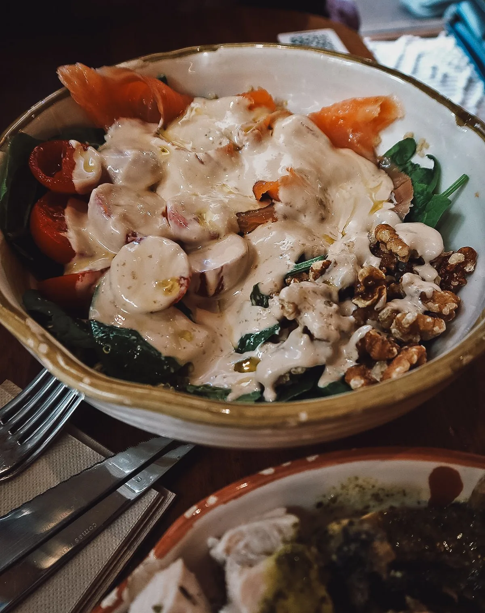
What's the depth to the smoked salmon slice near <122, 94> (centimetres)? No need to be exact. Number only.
28
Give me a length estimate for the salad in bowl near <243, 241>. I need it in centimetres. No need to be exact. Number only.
19
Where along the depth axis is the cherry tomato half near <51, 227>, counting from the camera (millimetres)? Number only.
239
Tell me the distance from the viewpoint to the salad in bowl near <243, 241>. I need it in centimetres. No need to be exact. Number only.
24
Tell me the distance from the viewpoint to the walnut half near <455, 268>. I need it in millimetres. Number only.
228
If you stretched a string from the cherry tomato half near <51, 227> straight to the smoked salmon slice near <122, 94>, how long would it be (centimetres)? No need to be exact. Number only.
8
